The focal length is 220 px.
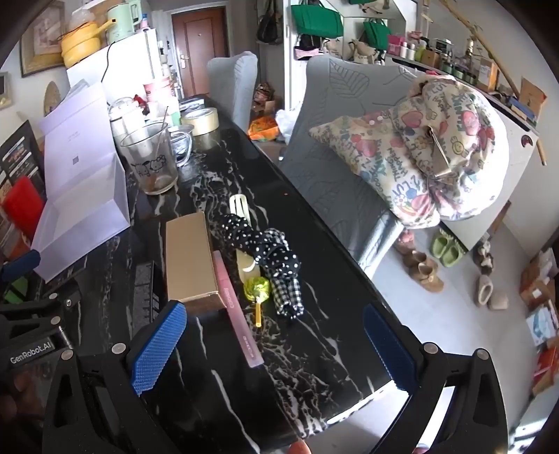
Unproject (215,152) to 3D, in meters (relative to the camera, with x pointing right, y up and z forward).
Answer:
(-0.127, 0.185, 0.422)

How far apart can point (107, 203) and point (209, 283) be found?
8.78 inches

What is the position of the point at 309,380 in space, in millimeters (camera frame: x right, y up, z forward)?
(31, -127, 161)

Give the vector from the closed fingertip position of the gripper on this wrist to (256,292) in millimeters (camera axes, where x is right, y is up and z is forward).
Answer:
(-17, -13, 63)

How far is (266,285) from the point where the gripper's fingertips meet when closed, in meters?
0.072

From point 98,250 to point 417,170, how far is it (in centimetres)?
50.1

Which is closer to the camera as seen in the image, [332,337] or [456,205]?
[332,337]

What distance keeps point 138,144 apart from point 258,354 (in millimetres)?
314

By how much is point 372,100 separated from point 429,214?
0.261 m

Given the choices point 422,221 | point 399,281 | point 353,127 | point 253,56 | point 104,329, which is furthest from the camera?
point 399,281

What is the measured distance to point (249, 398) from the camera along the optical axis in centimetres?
15.1

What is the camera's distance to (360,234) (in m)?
0.394

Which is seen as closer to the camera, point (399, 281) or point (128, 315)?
point (128, 315)

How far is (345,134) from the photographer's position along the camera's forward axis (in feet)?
1.025

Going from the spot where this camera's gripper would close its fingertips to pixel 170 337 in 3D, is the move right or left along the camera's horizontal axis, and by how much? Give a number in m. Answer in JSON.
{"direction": "left", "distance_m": 0.051}

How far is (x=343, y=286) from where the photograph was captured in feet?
0.729

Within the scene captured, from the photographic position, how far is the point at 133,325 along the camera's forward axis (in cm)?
17.4

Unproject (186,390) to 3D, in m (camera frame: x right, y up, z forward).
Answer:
(-0.083, -0.143, 0.152)

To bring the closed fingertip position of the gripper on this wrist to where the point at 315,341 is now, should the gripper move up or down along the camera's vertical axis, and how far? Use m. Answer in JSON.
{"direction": "down", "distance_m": 0.061}

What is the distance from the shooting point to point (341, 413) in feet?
0.451

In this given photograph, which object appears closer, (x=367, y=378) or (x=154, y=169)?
(x=367, y=378)

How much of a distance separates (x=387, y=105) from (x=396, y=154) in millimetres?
161

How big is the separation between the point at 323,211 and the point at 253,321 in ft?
1.089

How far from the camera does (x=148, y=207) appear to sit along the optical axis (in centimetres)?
31.5

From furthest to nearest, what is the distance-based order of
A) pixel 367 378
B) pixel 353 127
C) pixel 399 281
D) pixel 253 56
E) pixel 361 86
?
pixel 399 281 > pixel 253 56 > pixel 361 86 > pixel 353 127 > pixel 367 378

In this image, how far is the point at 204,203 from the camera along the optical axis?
0.313 m

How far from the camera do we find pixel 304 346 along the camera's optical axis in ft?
0.598
